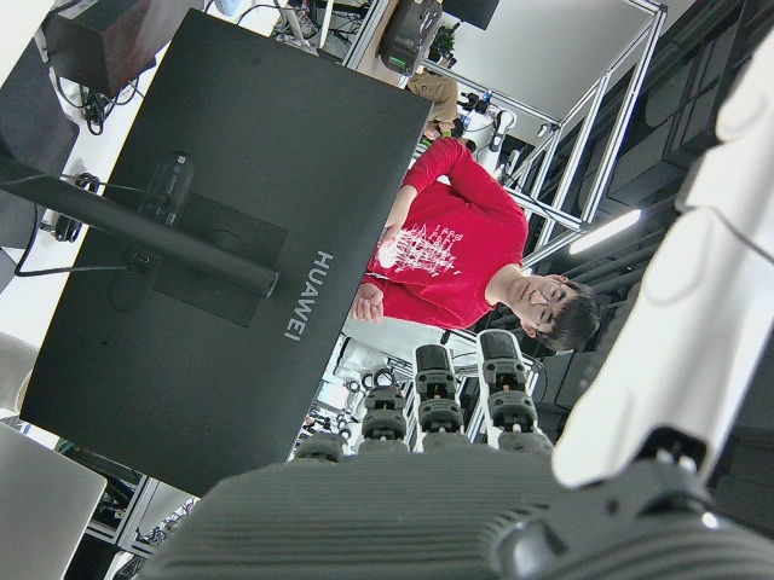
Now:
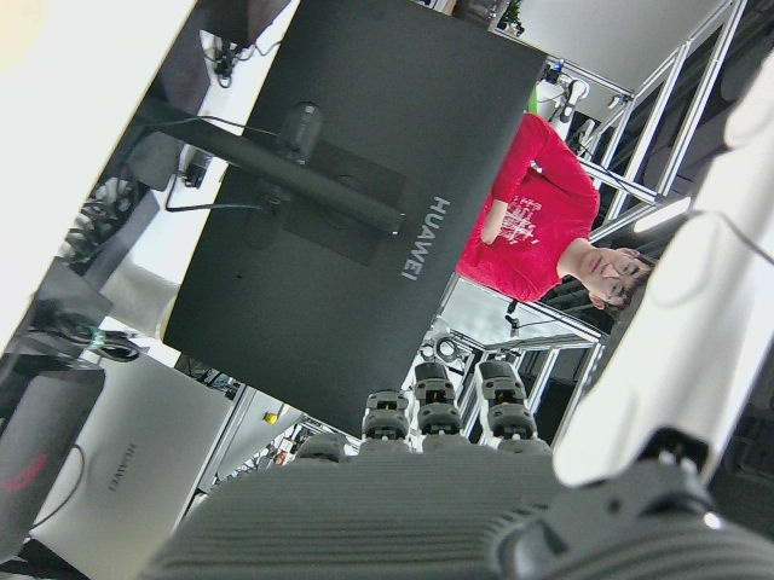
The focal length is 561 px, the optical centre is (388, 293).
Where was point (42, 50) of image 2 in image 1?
out of view
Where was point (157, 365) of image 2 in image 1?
[20, 437]
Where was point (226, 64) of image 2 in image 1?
[96, 110]
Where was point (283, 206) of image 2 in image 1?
[152, 265]
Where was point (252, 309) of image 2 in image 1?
[121, 379]
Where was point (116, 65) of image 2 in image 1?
out of view
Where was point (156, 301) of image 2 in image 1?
[14, 373]
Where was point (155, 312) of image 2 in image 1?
[12, 385]
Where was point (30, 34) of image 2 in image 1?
out of view
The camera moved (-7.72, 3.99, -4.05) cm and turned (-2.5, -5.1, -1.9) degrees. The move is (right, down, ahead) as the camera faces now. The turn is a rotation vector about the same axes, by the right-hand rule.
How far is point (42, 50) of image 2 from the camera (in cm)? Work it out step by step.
Same point in image 1: out of view, so can't triangulate
Estimated depth: about 38.6 cm
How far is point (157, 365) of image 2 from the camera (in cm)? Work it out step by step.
Same point in image 1: (20, 437)
Lens distortion: small
Corrected for the turn = (20, 437) rotated by (2.5, 5.1, 1.9) degrees = (87, 394)
Shift in x = 87 - 157 = -70 px
Pixels from centre = 87 - 388 = -301 px
Depth = (focal length * move right - pixels from centre * move ahead) / shift = (561 * (-7.72) - (-301) * (-4.05)) / (-70) = (-4330.92 - 1219.05) / (-70) = -5549.97 / (-70) = 79.3 cm
